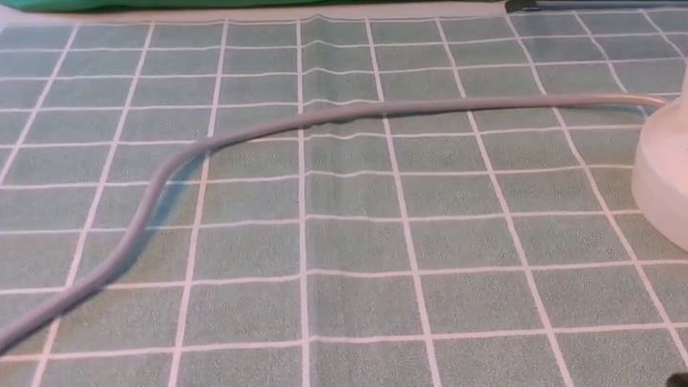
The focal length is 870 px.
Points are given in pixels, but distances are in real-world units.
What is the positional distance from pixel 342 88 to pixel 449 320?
212 millimetres

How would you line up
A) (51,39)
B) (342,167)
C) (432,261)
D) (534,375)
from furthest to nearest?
(51,39) → (342,167) → (432,261) → (534,375)

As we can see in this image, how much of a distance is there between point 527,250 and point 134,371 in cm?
17.3

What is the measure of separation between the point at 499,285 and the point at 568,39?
26.6 cm

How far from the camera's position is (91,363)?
0.331m

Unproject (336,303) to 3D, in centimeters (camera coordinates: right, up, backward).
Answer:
(-0.3, -4.5, -35.6)

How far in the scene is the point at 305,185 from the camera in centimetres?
43.2

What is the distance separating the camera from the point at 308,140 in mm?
468

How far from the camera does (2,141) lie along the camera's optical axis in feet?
1.558

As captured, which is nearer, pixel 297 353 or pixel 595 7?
pixel 297 353

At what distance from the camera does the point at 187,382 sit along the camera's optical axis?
0.321m

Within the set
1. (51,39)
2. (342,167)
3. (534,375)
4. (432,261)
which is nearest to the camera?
(534,375)

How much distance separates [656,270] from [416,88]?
200 millimetres

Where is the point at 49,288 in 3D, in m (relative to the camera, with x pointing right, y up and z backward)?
(-0.122, -0.040, -0.369)

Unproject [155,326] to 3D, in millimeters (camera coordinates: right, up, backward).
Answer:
(-74, -53, -348)

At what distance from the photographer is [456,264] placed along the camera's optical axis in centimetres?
37.5

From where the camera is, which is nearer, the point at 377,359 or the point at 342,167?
the point at 377,359

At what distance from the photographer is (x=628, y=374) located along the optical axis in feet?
1.041

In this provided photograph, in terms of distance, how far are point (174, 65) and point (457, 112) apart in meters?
0.182

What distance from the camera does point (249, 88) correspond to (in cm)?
52.2

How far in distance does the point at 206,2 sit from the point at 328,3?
86 millimetres

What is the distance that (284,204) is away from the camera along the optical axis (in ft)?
1.370

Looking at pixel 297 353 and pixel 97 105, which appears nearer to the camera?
pixel 297 353
